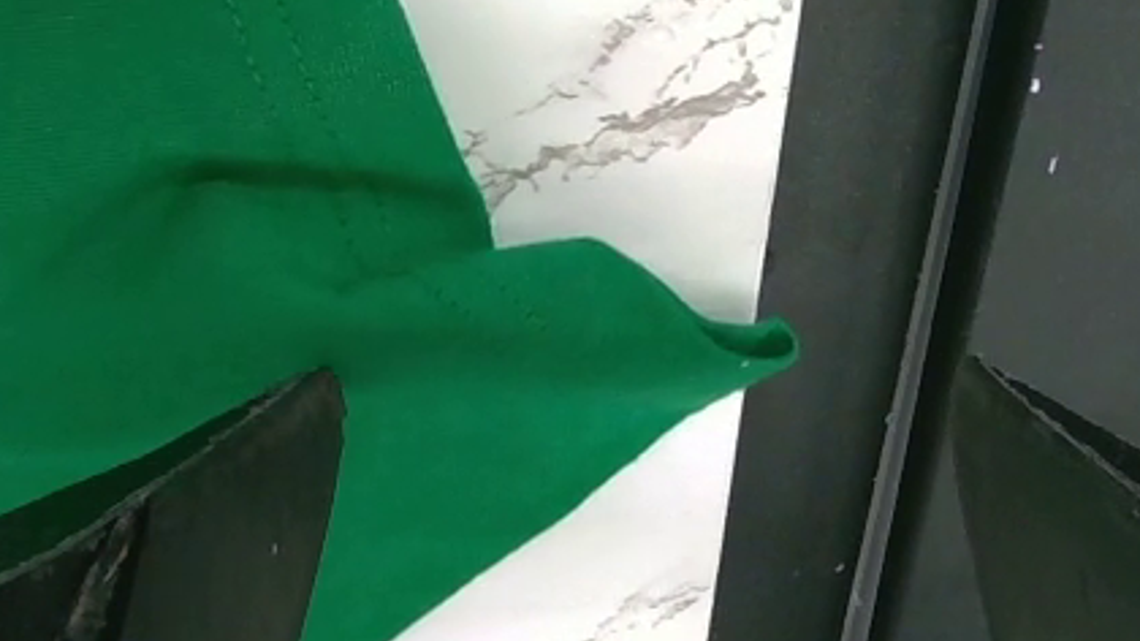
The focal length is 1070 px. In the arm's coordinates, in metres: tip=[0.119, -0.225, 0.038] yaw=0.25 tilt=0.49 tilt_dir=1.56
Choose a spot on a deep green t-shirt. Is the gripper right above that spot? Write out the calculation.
Deep green t-shirt: pixel (115, 164)
Spot straight below the gripper: (624, 330)
Offset right in the image ≈ -0.070 m
Offset up in the image ≈ 0.031 m
Image right, in the arm's axes = (cos(yaw), sin(yaw)) = (cos(0.25), sin(0.25)) = (0.969, 0.247)
Image up, in the arm's axes = (-sin(yaw), cos(yaw)) = (-0.247, 0.969)
Move = offset right × image right + offset up × image up = -0.070 × (0.969, 0.247) + 0.031 × (-0.247, 0.969) = (-0.075, 0.013) m
Target = tip + move = (0.119, -0.225) + (-0.075, 0.013) = (0.044, -0.212) m
Distance to move = √((-0.075)² + 0.013²) = 0.076 m
Lined up (within 0.02 m)? 0.076 ≥ 0.02, so no
